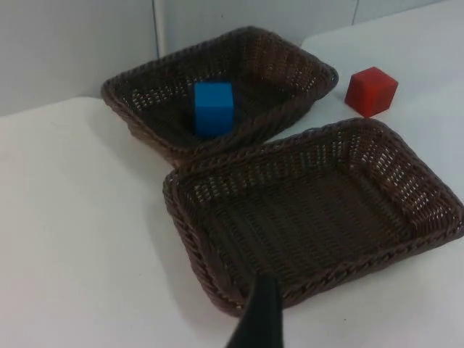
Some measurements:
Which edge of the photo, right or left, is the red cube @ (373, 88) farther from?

Left

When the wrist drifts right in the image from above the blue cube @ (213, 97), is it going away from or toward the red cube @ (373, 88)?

Toward

